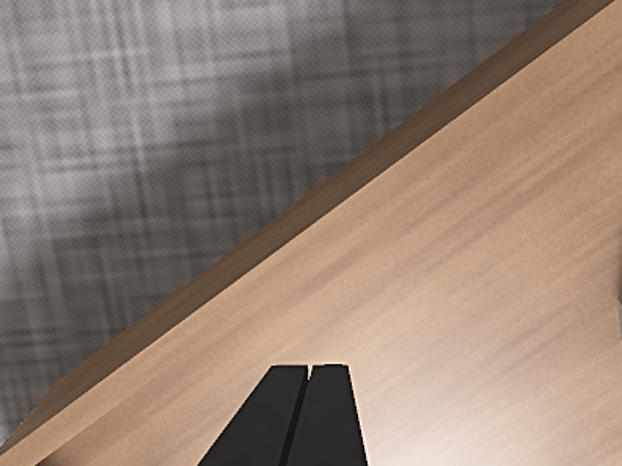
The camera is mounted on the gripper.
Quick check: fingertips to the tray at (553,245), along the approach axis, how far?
Approx. 2.6 inches.
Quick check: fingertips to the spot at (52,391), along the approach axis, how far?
Approx. 2.4 inches.
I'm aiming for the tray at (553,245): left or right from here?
Right.
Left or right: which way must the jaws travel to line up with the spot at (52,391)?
Left.
